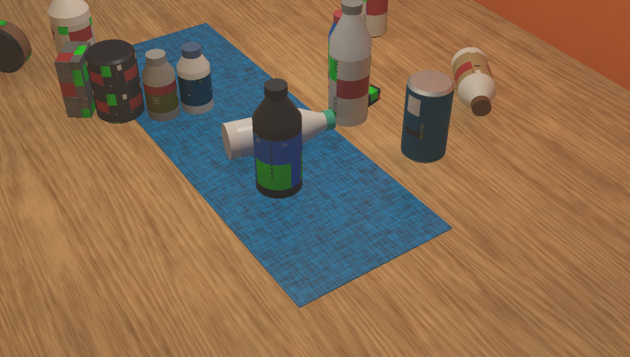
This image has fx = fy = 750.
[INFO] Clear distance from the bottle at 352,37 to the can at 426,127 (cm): 7.8
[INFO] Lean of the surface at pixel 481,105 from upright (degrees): 0
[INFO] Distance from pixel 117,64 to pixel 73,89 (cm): 9.7
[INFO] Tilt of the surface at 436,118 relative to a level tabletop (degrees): 90
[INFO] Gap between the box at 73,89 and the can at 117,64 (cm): 0.6
